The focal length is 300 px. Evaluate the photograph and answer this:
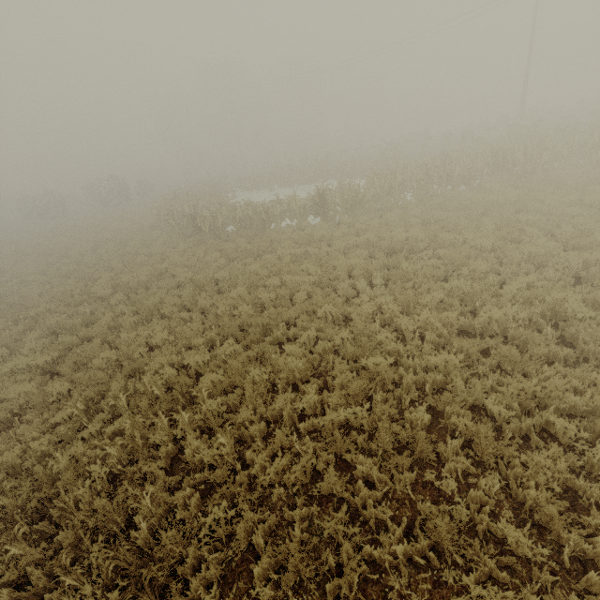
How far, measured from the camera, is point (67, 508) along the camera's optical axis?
15.7ft

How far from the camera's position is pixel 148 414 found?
253 inches

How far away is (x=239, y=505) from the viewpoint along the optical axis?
4.41m

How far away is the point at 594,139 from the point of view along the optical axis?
1684 cm

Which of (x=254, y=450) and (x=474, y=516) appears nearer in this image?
(x=474, y=516)

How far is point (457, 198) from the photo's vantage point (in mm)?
15305

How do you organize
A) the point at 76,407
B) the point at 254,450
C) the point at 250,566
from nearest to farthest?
1. the point at 250,566
2. the point at 254,450
3. the point at 76,407

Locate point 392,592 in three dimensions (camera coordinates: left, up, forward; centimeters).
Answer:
(-111, -352, 360)

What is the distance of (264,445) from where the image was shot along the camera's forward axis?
560 cm

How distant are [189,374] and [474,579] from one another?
663 cm

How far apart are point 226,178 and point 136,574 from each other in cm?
3485

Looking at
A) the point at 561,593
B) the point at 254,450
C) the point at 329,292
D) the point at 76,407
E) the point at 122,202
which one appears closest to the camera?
the point at 561,593

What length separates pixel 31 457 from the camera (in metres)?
6.16

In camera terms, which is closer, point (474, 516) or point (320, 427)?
point (474, 516)

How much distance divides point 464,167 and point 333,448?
18681mm

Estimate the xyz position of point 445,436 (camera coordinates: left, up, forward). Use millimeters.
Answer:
(-2487, -2327, 5117)

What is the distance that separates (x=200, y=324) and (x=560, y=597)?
894 centimetres

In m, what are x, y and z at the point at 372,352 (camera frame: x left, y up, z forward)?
(-1.63, -1.17, 6.74)

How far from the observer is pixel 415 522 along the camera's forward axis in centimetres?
396

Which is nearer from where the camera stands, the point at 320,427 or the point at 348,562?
the point at 348,562

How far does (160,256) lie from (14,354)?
692 centimetres

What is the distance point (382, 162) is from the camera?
2703cm
